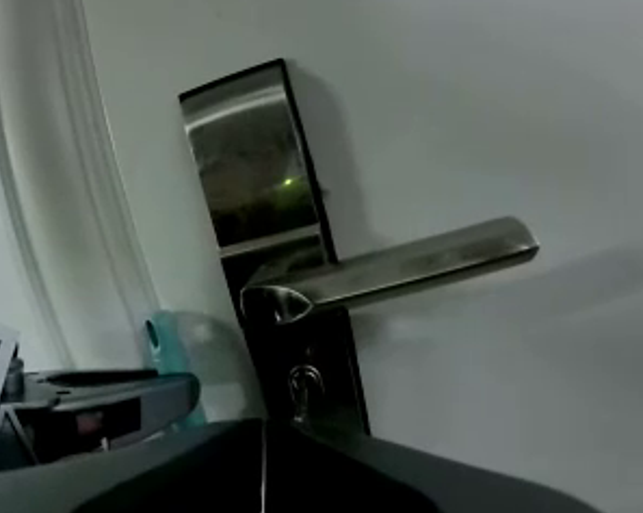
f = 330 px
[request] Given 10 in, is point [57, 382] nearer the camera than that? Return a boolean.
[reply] True
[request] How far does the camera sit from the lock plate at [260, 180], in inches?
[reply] 7.4 in.
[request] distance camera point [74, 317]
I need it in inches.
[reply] 8.2 in.
